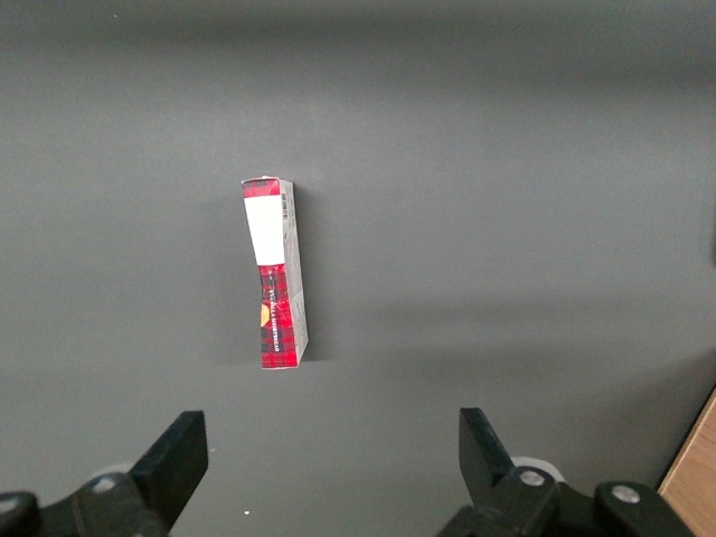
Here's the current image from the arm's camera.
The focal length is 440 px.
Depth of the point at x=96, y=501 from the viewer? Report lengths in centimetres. approximately 9.1 cm
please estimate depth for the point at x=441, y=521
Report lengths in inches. approximately 25.2 in
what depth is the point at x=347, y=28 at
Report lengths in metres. approximately 0.480 m
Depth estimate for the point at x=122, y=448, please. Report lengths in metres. approximately 0.589 m
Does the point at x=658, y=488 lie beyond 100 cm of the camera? no
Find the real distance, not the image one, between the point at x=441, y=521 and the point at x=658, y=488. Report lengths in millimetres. approximately 317 mm
